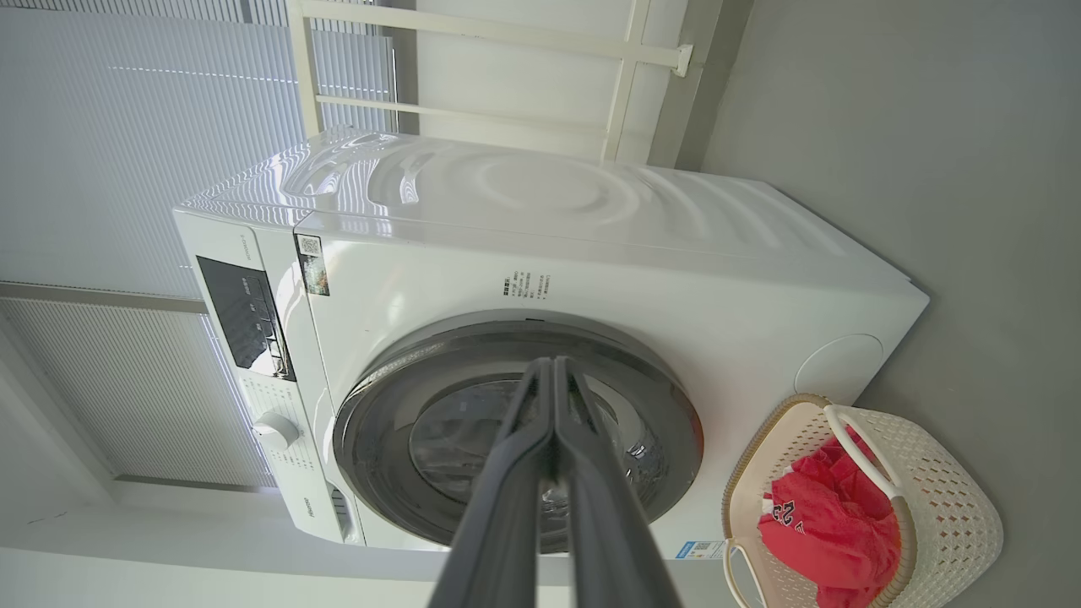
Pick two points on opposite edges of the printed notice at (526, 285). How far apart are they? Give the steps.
Actual size ~ 4.7 cm
Opposite edges: (504, 282), (549, 288)
Size in the image = sqrt((549 - 504)**2 + (288 - 282)**2) = 45 px
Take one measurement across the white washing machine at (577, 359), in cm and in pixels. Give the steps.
Actual size ~ 76.3 cm
Opposite edges: (215, 323), (862, 388)
Size in the image = sqrt((862 - 215)**2 + (388 - 323)**2) = 650 px
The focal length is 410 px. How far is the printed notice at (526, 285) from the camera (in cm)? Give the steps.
Depth = focal length * actual size / size in the image = 410 * 4.7 / 45 = 42.8 cm
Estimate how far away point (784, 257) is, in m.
0.490
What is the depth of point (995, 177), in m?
0.431
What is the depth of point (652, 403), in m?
0.453
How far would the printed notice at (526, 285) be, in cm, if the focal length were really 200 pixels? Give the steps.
Depth = focal length * actual size / size in the image = 200 * 4.7 / 45 = 20.9 cm
